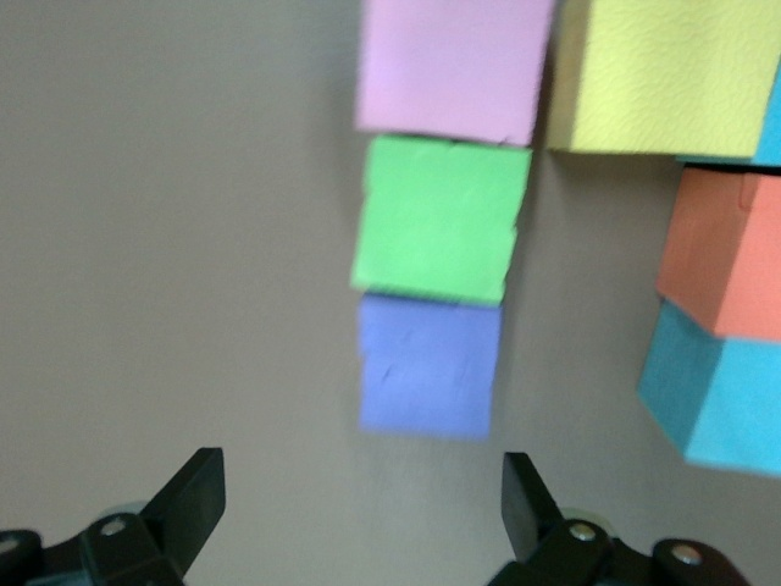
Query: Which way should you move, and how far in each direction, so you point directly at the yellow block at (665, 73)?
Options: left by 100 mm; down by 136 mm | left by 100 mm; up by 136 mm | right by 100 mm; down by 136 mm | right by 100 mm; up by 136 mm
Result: right by 100 mm; up by 136 mm
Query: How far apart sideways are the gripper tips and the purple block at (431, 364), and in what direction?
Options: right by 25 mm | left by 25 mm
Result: right by 25 mm
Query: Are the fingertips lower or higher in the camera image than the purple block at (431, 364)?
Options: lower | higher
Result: lower
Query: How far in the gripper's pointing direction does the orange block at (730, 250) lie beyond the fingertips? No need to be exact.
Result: 17 mm
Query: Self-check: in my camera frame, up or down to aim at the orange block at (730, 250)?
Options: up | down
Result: up
